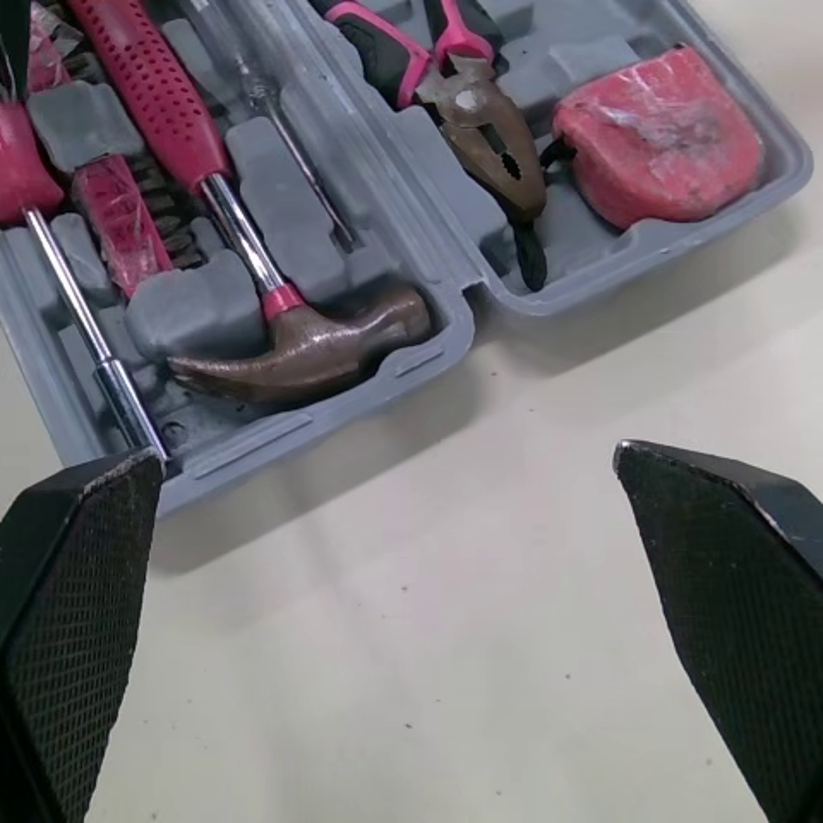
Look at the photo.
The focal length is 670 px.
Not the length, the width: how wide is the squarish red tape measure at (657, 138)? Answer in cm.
Just about 5.7 centimeters.
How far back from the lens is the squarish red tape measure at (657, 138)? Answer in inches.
That's 7.9 inches.
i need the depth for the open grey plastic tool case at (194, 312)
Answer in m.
0.187 meters, roughly.
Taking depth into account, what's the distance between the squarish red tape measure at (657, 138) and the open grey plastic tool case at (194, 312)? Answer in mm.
I'd say 148 millimeters.
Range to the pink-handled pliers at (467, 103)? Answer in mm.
It's about 213 millimeters away.
